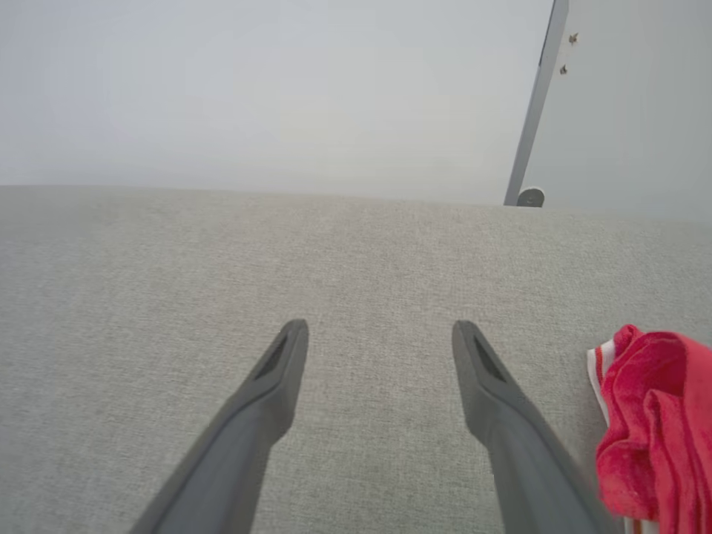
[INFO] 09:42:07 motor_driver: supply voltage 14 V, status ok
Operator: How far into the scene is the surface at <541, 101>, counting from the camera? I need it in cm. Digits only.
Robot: 47.3
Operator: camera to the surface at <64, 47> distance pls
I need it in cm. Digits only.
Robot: 53.3
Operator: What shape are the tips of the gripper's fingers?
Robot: Narrow and rounded
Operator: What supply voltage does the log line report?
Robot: The log line reports a supply voltage of 14 V.
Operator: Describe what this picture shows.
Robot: Two grey gripper fingers reach over a plain grey fabric-like surface, with a crumpled red cloth with white trim at the right and a pale panel behind.
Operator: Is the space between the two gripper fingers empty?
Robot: Yes, nothing is held between the fingers.
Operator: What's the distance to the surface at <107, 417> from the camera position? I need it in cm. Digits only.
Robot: 21.4
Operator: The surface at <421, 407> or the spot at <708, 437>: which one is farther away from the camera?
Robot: surface at <421, 407>
